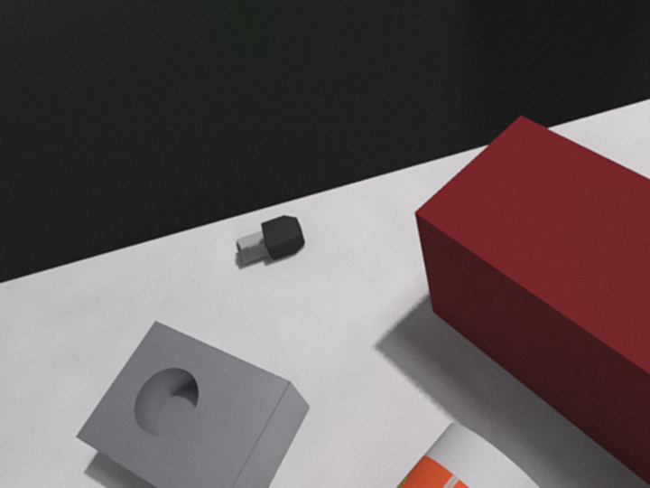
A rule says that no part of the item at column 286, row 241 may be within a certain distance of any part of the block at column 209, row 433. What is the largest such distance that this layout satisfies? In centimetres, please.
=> 5.2
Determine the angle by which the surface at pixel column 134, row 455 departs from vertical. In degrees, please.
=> 90
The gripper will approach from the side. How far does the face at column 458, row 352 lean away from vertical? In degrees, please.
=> 90
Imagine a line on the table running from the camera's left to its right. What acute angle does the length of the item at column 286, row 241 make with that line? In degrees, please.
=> 14
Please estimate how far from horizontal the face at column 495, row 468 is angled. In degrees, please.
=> 5
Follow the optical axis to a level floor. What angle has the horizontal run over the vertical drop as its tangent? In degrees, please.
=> 37
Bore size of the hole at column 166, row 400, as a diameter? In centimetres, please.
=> 2.8
